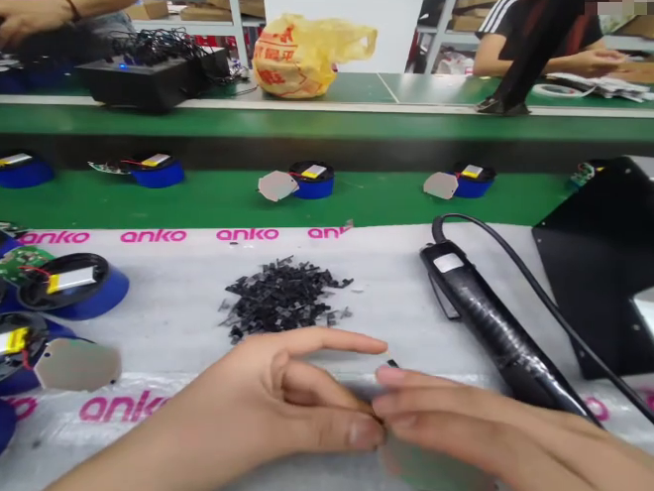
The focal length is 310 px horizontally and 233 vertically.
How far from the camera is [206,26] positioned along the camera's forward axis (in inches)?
51.43

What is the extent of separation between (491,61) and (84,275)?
3.749 feet

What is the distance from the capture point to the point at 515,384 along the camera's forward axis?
0.792 feet

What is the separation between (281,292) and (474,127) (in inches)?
25.16

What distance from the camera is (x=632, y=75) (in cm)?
151.3

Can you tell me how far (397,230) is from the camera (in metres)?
0.343

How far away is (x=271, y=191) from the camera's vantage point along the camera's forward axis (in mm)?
341

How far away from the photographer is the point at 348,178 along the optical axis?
0.425m

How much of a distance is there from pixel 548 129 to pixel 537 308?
0.626m

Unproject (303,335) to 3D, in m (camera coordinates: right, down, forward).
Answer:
(-0.014, 0.068, 0.201)

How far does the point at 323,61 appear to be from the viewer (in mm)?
543

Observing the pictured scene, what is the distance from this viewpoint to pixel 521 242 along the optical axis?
0.333m

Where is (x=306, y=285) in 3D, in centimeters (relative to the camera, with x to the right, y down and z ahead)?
(-1.8, 4.4, 28.8)

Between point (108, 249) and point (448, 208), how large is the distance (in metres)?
0.393

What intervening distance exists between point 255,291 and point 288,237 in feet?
0.269

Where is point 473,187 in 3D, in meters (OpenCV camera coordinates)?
(0.191, -0.101, 0.394)

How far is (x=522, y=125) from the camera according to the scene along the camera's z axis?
0.634 meters
